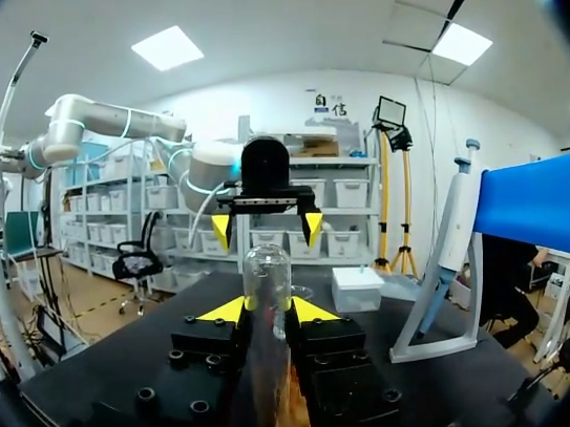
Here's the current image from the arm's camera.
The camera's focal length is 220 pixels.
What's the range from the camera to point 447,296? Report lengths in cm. 183.8cm.
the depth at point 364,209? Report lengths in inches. 69.0in.
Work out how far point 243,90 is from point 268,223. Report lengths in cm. 165.7cm.
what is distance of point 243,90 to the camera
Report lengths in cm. 239.0cm.
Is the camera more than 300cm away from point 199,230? Nope.
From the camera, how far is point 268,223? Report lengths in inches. 87.2in.
